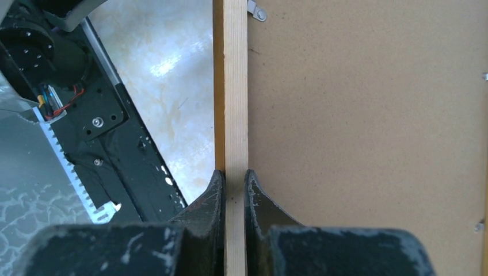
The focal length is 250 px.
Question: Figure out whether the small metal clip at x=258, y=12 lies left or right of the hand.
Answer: Right.

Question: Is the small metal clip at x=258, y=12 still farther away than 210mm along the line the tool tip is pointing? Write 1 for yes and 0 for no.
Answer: 0

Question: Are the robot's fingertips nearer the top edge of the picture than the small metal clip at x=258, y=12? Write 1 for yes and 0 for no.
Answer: 0.

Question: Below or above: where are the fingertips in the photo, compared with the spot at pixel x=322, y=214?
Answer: Above.

